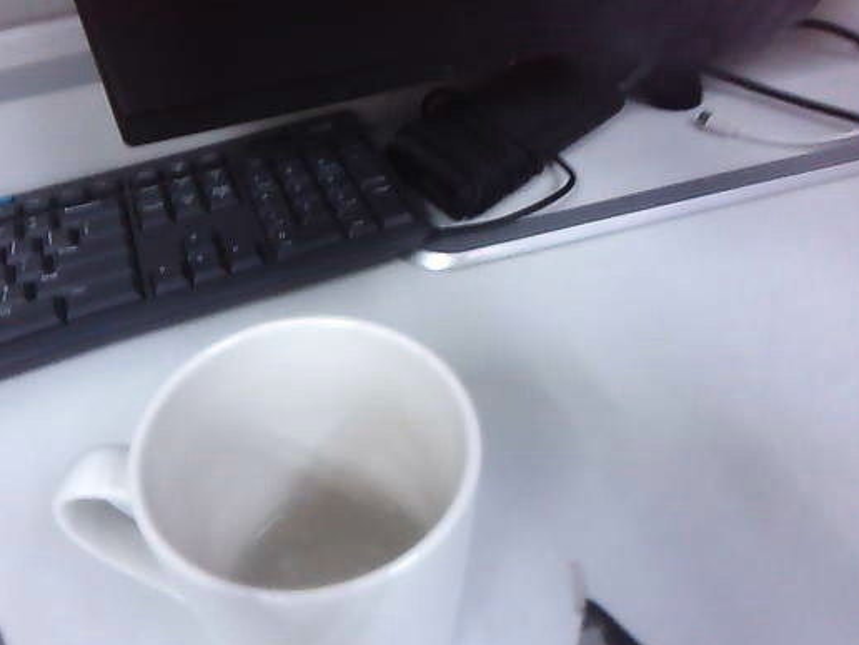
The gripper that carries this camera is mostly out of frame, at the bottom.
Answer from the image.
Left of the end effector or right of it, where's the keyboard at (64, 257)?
From what I can see, left.

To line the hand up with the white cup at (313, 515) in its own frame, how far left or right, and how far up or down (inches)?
Go 0.3 inches left and 4.4 inches down.

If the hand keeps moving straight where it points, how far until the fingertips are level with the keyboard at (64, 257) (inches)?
11.9 inches.

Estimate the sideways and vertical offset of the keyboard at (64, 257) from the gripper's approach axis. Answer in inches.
The gripper should go 5.8 inches left and 3.1 inches down.

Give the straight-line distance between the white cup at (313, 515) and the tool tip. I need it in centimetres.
18.1 centimetres in a straight line.

